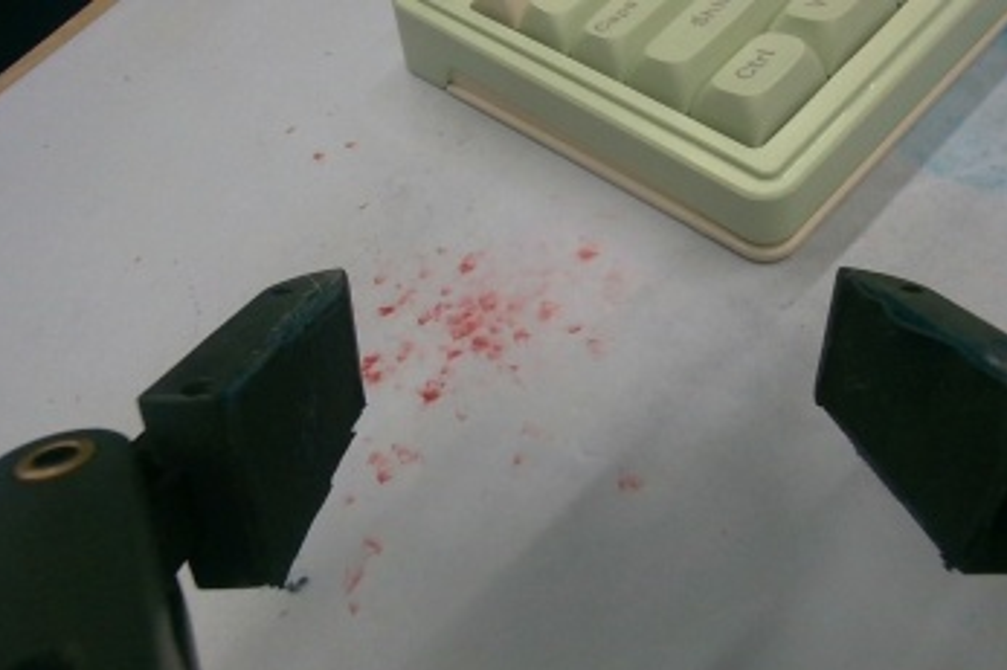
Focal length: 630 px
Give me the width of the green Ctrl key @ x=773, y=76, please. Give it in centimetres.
2.2 cm
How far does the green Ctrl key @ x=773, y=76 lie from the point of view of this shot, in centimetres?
12.3 cm
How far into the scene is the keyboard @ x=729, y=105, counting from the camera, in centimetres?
12.5 cm
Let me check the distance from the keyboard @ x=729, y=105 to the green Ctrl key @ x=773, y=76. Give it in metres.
0.010 m
